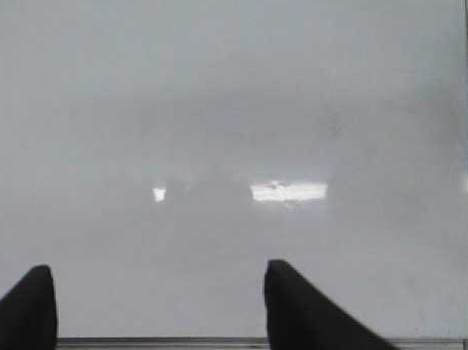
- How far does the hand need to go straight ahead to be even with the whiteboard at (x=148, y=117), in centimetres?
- 20.2cm
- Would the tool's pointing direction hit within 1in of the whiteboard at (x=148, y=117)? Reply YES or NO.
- YES
